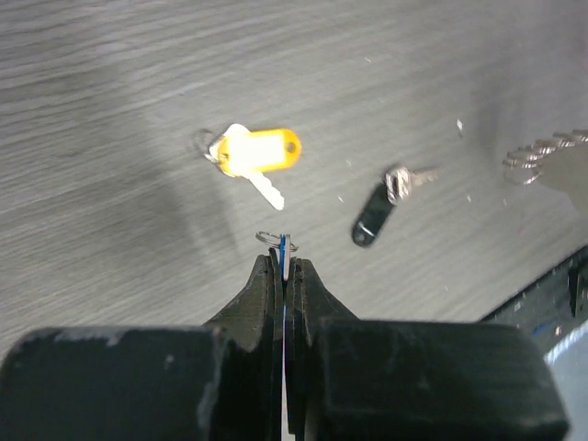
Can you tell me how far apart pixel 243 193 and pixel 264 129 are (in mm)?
37

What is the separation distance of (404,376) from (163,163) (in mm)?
169

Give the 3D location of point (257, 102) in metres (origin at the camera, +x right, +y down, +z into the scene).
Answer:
(-0.020, -0.064, 0.192)

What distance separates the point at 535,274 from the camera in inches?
14.51

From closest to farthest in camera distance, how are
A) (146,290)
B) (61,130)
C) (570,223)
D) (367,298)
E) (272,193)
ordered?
(61,130)
(146,290)
(272,193)
(367,298)
(570,223)

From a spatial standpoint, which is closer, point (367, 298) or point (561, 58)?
point (367, 298)

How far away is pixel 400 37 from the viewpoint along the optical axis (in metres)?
0.22

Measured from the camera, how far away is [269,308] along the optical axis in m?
0.09

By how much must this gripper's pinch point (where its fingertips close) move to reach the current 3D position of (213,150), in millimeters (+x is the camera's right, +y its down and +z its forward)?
(-38, -55, 35)

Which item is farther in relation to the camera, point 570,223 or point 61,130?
point 570,223

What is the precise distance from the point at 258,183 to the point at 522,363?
178mm

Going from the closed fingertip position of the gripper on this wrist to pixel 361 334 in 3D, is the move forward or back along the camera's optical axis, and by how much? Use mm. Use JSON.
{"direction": "back", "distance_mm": 115}

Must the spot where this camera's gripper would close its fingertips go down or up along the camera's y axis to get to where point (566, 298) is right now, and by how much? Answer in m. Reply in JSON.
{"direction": "down", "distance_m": 0.069}

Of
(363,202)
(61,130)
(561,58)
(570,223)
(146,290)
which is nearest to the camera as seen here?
(61,130)

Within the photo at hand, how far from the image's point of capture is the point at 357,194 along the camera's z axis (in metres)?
0.24

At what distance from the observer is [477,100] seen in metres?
0.27

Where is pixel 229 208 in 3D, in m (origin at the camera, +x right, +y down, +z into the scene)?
(-0.036, -0.008, 0.198)

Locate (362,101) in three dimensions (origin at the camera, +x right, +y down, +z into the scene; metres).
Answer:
(0.042, -0.074, 0.221)

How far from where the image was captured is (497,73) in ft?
0.89

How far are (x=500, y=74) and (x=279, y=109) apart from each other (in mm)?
188

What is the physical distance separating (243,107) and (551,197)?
32.2cm

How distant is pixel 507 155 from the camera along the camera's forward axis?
30.0 cm

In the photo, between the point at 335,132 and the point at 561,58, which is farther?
the point at 561,58

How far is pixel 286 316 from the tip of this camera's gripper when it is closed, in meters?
0.06

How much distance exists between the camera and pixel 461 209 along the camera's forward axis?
28.9 cm

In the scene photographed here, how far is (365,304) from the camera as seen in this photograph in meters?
0.26

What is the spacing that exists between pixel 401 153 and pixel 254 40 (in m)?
0.12
